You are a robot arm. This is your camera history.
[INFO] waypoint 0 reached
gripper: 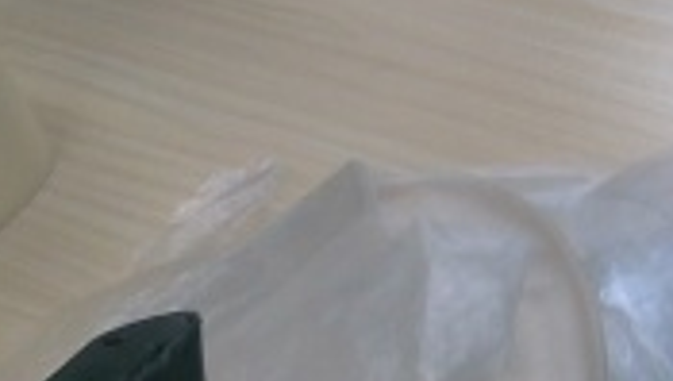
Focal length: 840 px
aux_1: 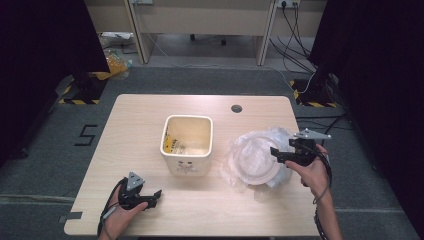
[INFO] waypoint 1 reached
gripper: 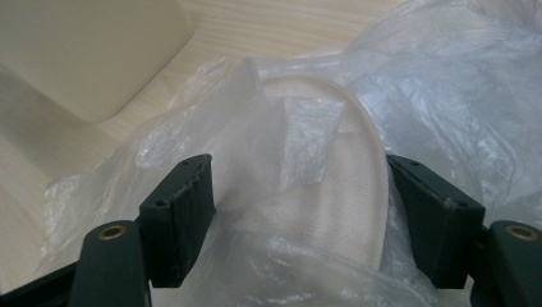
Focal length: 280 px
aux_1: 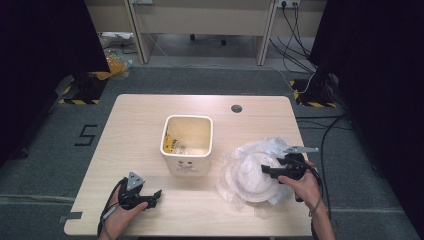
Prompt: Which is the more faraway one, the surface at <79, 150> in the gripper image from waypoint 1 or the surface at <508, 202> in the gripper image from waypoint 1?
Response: surface at <79, 150> in the gripper image from waypoint 1

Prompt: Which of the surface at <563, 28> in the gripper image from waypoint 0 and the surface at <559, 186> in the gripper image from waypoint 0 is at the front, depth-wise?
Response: surface at <559, 186> in the gripper image from waypoint 0

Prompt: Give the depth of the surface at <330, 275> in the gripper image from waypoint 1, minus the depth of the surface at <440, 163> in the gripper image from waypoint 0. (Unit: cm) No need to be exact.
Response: -21

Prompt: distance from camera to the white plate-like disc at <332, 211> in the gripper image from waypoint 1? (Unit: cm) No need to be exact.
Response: 10

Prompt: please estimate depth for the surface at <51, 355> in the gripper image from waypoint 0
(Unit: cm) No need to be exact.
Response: 27

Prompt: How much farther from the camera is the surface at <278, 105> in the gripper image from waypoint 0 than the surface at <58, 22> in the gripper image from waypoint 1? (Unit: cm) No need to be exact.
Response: 15

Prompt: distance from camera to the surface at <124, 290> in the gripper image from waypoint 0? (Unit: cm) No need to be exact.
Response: 28

